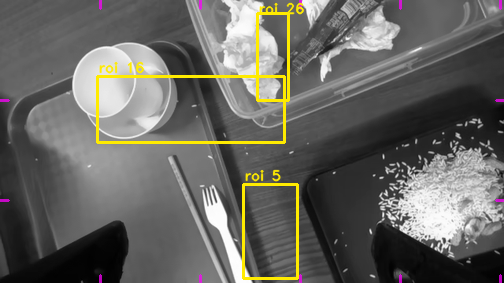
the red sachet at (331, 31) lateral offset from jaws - Right by 9 centimeters
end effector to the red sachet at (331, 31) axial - 25 centimeters
